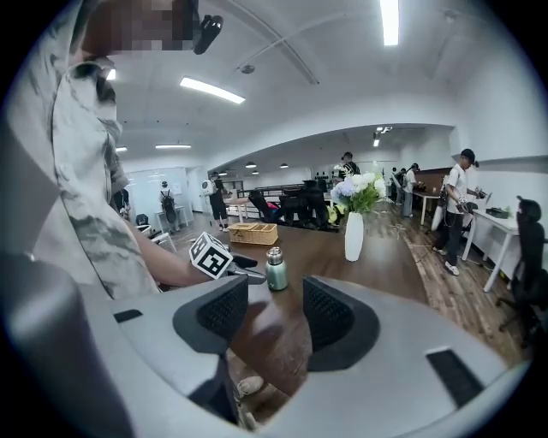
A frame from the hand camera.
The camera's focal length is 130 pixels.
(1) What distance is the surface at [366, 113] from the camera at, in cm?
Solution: That's 185.6 centimetres.
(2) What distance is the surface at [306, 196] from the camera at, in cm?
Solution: That's 218.8 centimetres.
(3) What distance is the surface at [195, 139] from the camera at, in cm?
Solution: That's 461.4 centimetres.
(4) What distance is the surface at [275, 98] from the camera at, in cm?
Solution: That's 284.0 centimetres.
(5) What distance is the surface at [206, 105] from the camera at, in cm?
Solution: That's 286.0 centimetres.
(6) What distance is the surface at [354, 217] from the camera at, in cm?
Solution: That's 47.0 centimetres.
